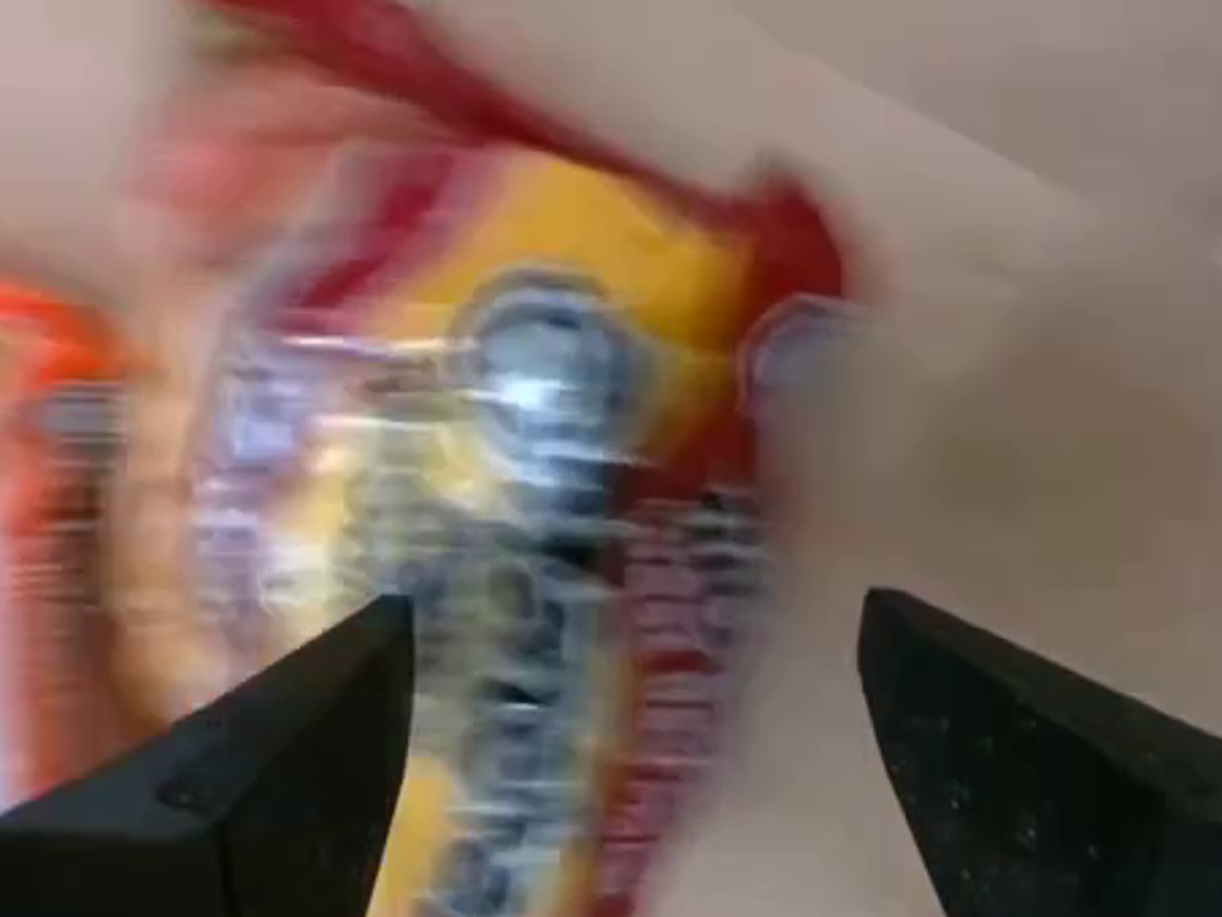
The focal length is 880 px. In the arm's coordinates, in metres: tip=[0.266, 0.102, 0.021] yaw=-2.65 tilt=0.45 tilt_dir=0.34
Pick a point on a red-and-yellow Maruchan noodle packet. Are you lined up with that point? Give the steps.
Red-and-yellow Maruchan noodle packet: pixel (574, 282)
Going straight down, the gripper lands at: (722, 540)
Gap right in the picture: about -0.009 m
Gap up in the picture: about 0.043 m
Picture right, in the arm's axes = (cos(yaw), sin(yaw)) = (cos(-2.65), sin(-2.65)) = (-0.882, -0.472)
Picture up, in the arm's axes = (-sin(yaw), cos(yaw)) = (0.472, -0.882)
Move = gap right * picture right + gap up * picture up = -0.009 * (-0.882, -0.472) + 0.043 * (0.472, -0.882) = (0.028, -0.034) m
Goal = tip + move = (0.266, 0.102) + (0.028, -0.034) = (0.294, 0.068) m
Distance to move = sqrt(0.028^2 + (-0.034)^2) = 0.044 m
Lined up (within 0.02 m)? 0.044 >= 0.02, so no
